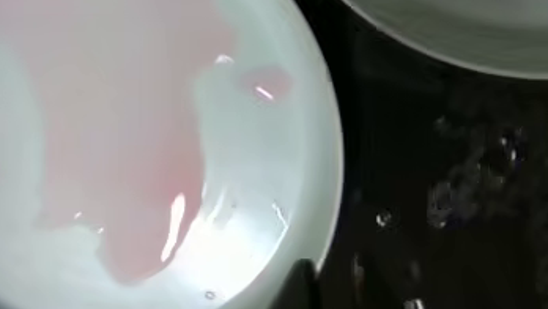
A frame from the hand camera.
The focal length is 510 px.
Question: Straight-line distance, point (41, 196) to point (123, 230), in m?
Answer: Around 0.034 m, point to point.

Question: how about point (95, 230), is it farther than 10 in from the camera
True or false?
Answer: False

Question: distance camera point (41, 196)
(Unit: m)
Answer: Roughly 0.206 m from the viewpoint.

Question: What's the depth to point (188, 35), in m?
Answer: That's 0.185 m.

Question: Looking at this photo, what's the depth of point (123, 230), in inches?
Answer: I'd say 8.0 in.

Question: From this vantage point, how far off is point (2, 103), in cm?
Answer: Approximately 20.0 cm.

